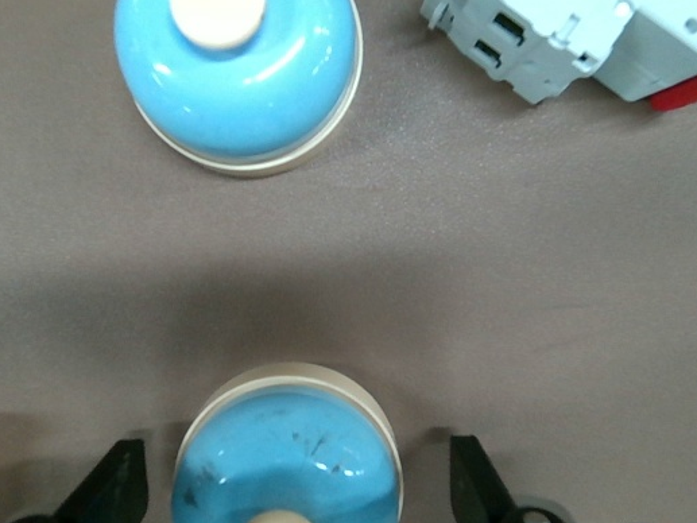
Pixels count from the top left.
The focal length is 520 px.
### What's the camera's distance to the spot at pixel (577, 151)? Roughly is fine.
about 6 in

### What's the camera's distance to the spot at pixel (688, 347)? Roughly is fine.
about 6 in

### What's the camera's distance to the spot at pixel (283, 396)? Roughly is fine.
about 5 in

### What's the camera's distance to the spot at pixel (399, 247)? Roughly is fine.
about 6 in

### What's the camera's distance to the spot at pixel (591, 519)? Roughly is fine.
about 6 in

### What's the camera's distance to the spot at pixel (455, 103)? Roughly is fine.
about 6 in

